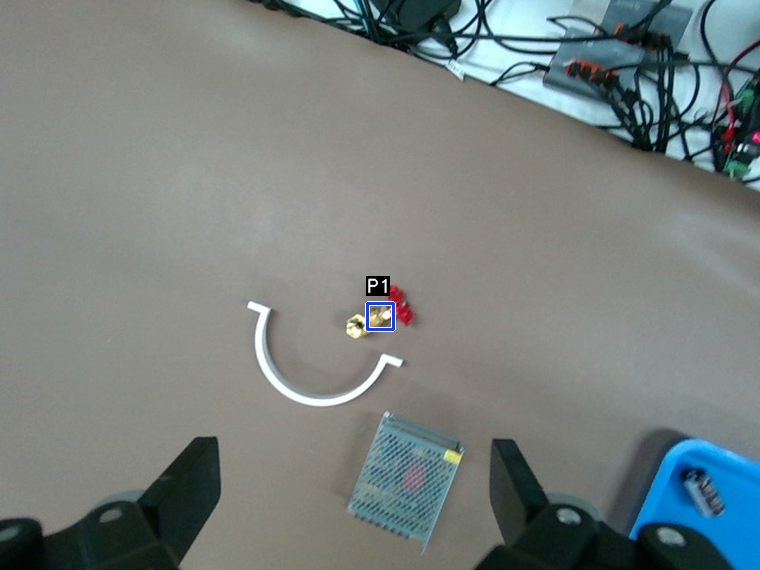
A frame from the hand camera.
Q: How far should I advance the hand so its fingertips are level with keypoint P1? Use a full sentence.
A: Keypoint P1 lies ahead of the gripper tips, along the gripper axis, by 38.1 cm.
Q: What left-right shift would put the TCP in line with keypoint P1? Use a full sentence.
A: The lateral shift required before the jaws line up with keypoint P1 is 0.6 cm right.
